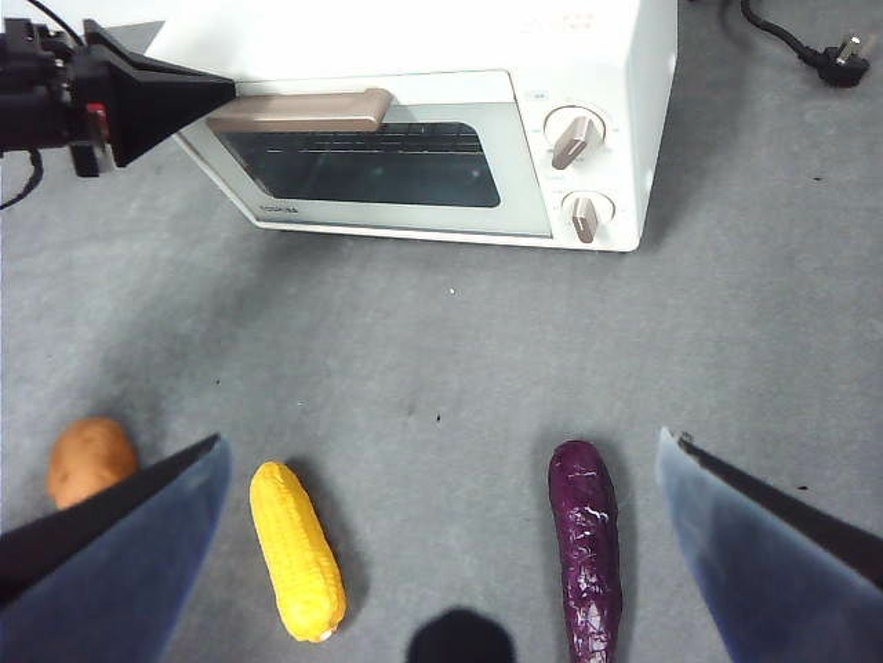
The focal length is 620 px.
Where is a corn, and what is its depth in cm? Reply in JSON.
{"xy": [297, 549], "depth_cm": 41.7}
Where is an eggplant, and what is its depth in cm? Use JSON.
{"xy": [588, 546], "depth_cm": 37.1}
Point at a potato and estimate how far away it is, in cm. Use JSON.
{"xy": [91, 460], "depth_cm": 49.0}
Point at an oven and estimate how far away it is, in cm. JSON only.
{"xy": [455, 125], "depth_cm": 40.6}
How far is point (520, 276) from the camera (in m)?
0.518
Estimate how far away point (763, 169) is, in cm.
49.9
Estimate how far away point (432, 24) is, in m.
0.377
